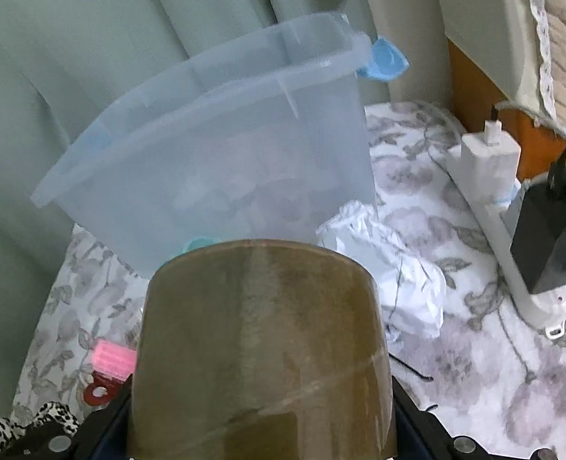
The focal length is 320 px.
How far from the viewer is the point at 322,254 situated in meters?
0.088

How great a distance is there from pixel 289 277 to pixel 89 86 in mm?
457

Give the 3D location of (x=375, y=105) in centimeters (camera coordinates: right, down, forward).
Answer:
(13.5, -18.7, 43.7)

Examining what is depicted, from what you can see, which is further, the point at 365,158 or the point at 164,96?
the point at 164,96

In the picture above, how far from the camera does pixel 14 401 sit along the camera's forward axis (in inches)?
11.28

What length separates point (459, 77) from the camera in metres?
0.320

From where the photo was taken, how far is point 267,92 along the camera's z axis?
0.162 metres

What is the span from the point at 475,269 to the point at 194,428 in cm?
23.5

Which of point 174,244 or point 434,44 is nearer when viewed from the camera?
point 174,244

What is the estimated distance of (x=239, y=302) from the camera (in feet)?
0.251

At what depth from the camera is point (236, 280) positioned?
8.0 centimetres

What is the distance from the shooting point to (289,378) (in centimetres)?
6.8

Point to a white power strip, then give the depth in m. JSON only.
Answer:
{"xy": [511, 211], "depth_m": 0.199}

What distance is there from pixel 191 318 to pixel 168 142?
0.487 ft

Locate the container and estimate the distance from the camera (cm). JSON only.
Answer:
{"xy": [230, 144], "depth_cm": 19.7}

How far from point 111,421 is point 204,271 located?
51 millimetres

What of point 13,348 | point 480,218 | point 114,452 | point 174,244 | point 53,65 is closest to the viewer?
point 114,452

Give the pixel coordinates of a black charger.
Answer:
(551, 238)

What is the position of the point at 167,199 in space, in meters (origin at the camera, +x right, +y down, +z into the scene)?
(-0.088, -0.025, 0.237)

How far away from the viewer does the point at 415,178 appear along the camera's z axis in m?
0.307
